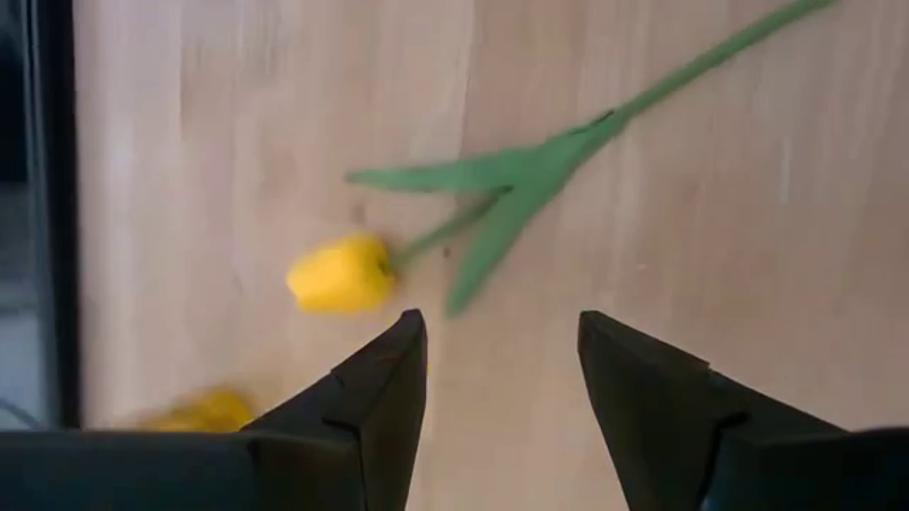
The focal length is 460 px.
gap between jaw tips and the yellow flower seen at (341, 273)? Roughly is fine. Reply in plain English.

The yellow flower seen at (341, 273) is located 12cm from the end effector's fingertips.

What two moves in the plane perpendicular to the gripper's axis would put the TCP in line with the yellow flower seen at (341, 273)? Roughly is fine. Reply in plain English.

To center the yellow flower seen at (341, 273) on the tool axis, the gripper moves 6cm to the left and 2cm down.

